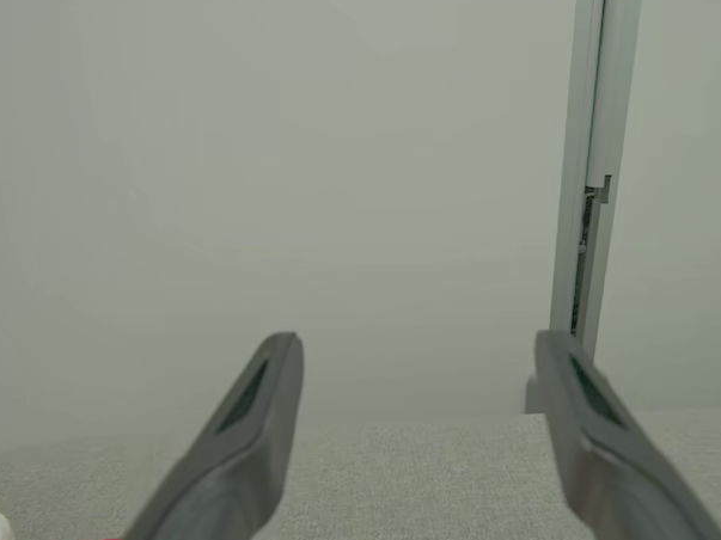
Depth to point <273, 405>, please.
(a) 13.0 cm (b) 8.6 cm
b

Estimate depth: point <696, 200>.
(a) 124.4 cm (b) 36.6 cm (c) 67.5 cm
c

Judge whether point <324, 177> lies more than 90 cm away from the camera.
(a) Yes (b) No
b

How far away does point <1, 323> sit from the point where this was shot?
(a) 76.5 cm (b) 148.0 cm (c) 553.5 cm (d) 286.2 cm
a

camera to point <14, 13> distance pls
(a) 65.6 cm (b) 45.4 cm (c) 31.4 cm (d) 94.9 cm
a

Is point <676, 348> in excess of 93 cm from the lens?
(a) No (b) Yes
a

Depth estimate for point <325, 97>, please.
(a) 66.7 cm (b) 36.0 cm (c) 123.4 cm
a

